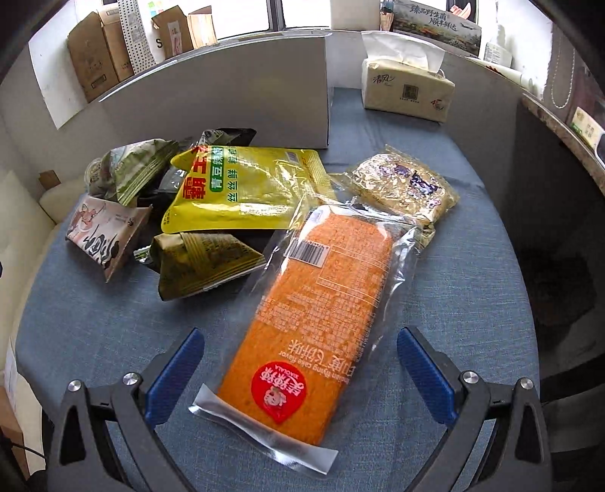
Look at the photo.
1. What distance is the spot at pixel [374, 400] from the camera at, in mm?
101 millimetres
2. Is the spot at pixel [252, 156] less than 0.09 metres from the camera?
no
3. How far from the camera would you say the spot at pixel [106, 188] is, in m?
0.190 metres
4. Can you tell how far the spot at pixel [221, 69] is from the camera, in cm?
15.0 centimetres
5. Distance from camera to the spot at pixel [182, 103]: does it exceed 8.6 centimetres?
yes
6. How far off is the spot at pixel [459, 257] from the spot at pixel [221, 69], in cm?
25.7 centimetres
